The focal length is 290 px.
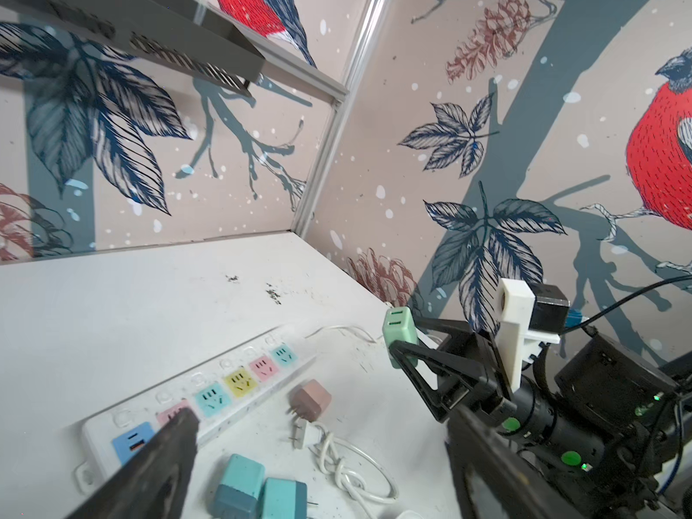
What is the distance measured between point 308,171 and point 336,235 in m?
0.207

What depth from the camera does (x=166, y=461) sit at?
2.92 inches

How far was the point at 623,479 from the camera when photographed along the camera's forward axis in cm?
29.2

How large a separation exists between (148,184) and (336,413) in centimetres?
53.5

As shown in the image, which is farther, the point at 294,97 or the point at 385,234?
the point at 385,234

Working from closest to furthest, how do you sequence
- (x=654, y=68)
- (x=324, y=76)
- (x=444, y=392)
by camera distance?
1. (x=444, y=392)
2. (x=654, y=68)
3. (x=324, y=76)

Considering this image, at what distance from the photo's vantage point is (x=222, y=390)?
1.171ft

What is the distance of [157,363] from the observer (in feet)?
1.243

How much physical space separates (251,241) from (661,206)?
82.2 centimetres

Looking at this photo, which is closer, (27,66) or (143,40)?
(143,40)

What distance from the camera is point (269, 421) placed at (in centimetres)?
38.5

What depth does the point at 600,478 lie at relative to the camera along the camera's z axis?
0.297m

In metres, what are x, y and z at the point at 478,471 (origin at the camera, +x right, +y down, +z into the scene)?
(0.035, 0.053, 0.083)

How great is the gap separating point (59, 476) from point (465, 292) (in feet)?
2.445

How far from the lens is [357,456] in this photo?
403 mm

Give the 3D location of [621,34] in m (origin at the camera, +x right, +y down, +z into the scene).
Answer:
(0.456, -0.352, 0.521)

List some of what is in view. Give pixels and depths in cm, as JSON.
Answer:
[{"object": "held plug", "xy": [399, 332], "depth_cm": 29.2}, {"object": "strip", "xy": [222, 395], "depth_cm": 35.1}, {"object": "brown plug", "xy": [314, 399], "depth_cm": 41.2}]

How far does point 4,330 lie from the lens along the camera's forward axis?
12.70 inches
